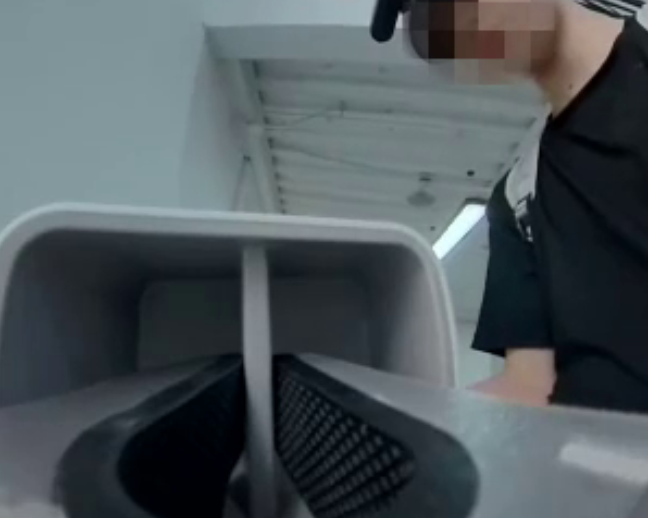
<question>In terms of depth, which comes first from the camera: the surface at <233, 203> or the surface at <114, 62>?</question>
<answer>surface at <114, 62></answer>
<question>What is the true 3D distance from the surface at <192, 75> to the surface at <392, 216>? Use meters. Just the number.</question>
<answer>2.20</answer>
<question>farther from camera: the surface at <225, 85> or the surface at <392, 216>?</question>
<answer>surface at <392, 216></answer>
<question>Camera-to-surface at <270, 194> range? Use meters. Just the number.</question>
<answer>2.67</answer>
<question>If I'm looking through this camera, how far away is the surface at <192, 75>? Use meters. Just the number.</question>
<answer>1.16</answer>
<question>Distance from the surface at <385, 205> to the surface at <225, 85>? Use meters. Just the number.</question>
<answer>1.75</answer>
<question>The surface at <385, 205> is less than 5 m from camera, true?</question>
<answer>Yep</answer>
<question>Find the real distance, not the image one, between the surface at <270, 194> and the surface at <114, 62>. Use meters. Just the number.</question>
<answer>1.98</answer>
